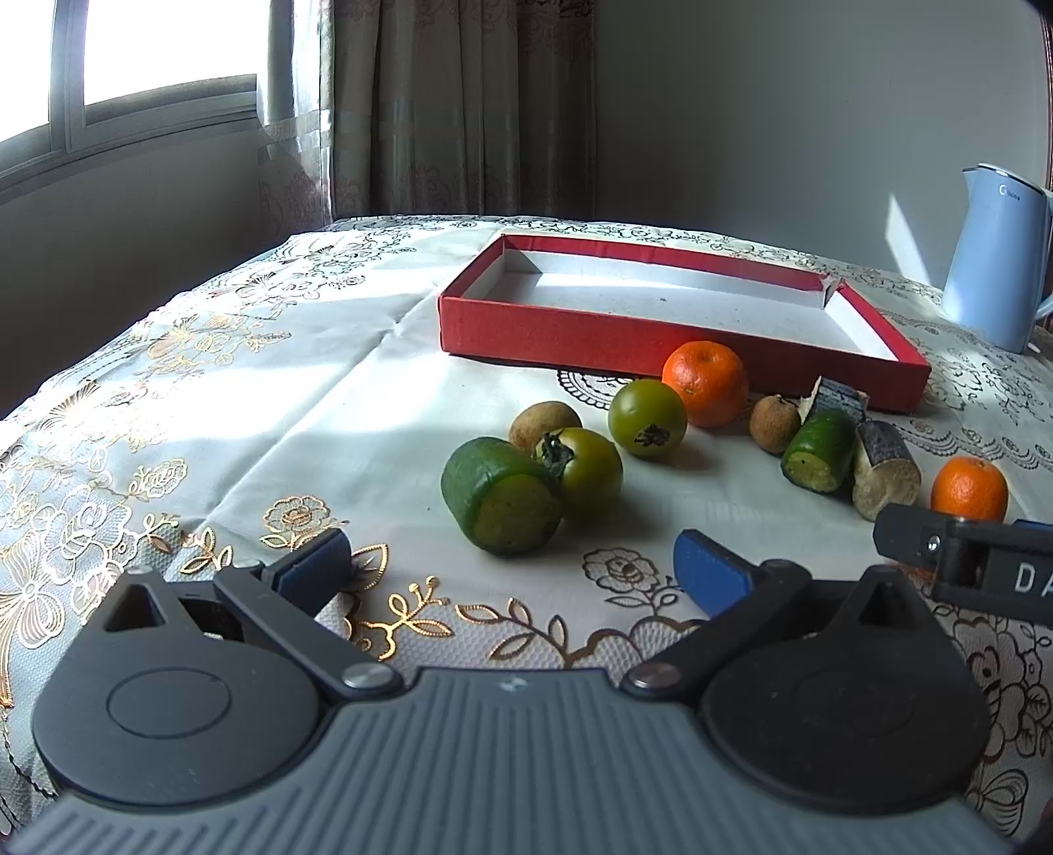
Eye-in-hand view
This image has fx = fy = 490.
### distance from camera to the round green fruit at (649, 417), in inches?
Its depth is about 7.7 in.

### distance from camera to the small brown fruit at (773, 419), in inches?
Its depth is about 8.0 in.

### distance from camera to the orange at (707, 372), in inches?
Its depth is about 8.6 in.

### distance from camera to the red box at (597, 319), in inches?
Its depth is about 9.8 in.

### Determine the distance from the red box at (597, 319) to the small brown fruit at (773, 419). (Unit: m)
My estimate is 0.102 m.

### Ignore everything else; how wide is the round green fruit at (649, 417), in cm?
My estimate is 3.4 cm.

